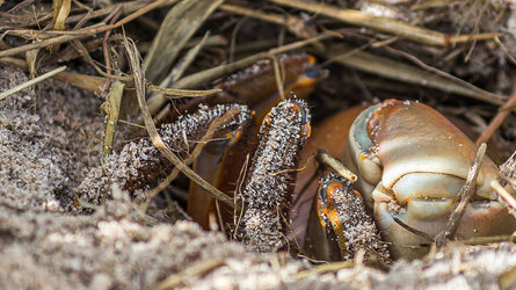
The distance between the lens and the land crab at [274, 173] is 10 in.
